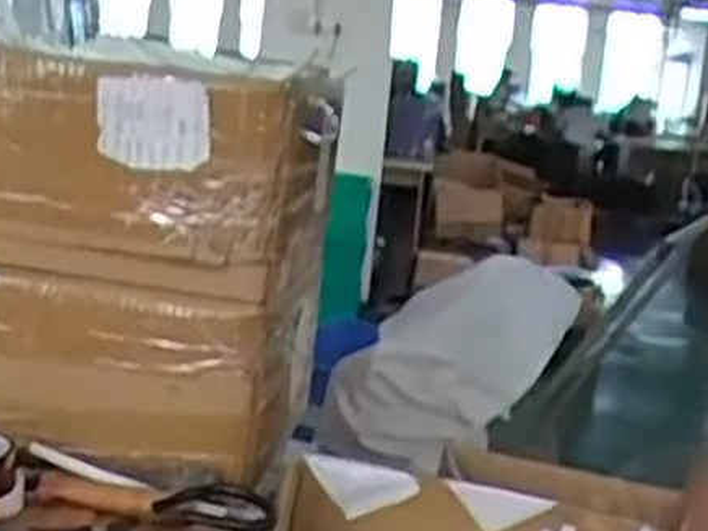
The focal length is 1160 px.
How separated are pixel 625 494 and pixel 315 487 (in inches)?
24.89

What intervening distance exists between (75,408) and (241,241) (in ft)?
0.717

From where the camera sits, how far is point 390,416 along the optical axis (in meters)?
2.708

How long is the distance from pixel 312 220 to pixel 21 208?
0.317 m

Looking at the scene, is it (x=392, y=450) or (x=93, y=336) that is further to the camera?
(x=392, y=450)

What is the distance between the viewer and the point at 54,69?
1004mm

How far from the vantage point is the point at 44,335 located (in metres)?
1.021

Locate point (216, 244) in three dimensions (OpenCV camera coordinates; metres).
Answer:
(-0.119, -0.018, 1.006)

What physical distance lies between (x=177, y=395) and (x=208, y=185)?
0.187m

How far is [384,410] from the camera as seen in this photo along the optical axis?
2.684 meters

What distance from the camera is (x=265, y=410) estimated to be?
1.044 metres

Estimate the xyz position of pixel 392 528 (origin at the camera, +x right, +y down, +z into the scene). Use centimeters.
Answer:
(3.4, 23.6, 103.9)

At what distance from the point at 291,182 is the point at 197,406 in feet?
0.715

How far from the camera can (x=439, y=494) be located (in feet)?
3.341

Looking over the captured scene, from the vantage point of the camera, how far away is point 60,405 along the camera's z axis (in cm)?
104.3

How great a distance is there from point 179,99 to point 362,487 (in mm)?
375

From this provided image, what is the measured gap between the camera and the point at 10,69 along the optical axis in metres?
1.013

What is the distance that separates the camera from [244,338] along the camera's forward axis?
101.4cm

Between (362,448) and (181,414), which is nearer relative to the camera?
(181,414)

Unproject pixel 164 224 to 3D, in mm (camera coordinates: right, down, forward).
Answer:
(-166, -36, 1014)
